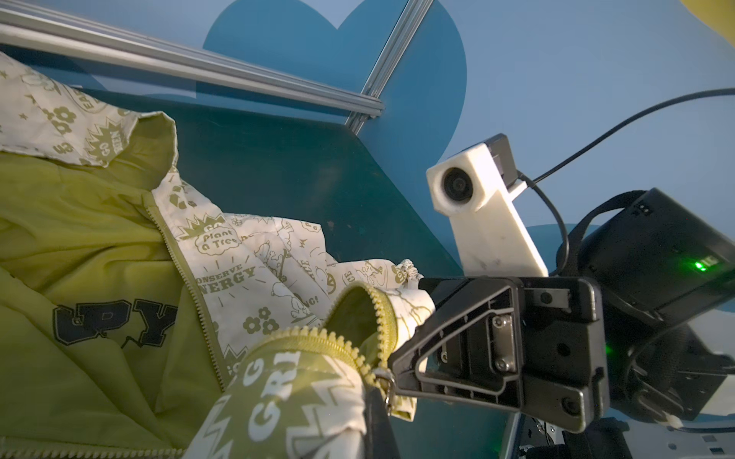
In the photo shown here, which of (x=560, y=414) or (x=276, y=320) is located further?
(x=276, y=320)

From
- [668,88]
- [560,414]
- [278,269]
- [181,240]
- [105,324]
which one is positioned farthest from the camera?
[668,88]

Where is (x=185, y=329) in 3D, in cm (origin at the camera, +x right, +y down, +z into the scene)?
(-16.1, 6.7, 23.3)

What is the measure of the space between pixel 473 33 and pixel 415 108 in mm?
156

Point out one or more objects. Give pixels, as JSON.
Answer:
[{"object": "small metal pull ring", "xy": [384, 376]}]

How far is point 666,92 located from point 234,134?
657mm

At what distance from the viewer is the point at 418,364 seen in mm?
122

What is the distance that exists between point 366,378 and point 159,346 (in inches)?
9.13

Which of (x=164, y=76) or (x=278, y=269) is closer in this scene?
(x=278, y=269)

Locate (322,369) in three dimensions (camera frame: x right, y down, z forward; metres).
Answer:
(-0.013, 0.036, 0.084)

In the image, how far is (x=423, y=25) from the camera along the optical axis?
0.523m

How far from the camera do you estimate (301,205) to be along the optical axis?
1.409 feet

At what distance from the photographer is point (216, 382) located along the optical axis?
0.757 feet

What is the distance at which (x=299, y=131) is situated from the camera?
0.549 meters

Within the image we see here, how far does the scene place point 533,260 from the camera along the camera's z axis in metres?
0.149

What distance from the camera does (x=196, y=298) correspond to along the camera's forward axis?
0.242 m

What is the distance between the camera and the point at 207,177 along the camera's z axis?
36.0 centimetres

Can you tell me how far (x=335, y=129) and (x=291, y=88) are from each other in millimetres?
196
